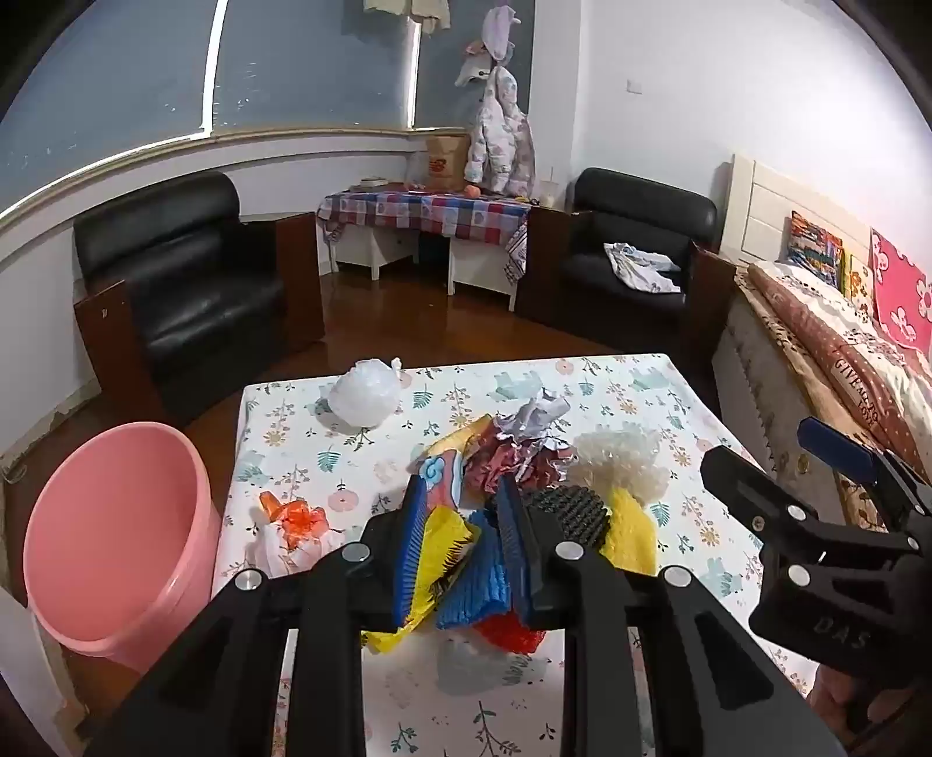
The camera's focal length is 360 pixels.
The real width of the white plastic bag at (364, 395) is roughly 6.1 centimetres.
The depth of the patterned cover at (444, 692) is 14.6 centimetres.
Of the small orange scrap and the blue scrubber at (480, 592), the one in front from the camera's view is the blue scrubber.
